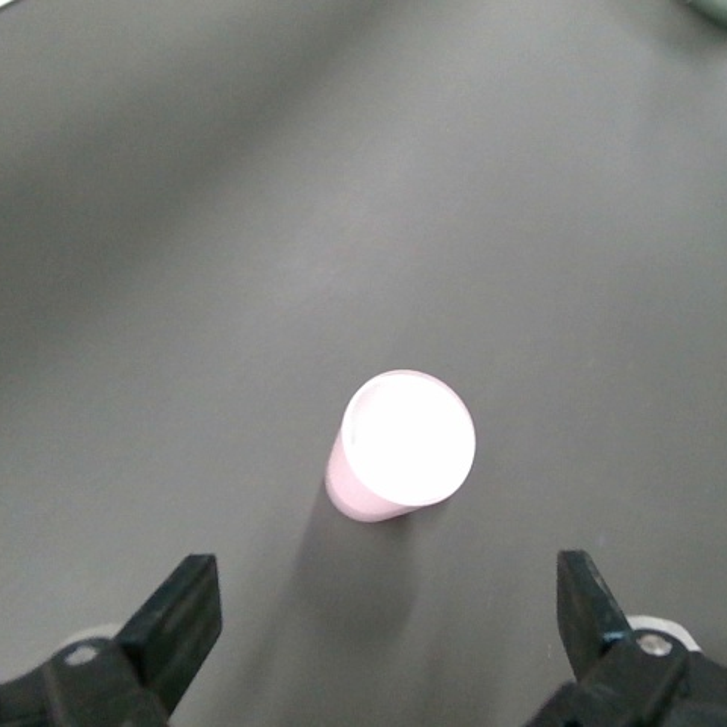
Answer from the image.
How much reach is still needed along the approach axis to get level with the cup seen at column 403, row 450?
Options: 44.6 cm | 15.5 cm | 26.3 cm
15.5 cm
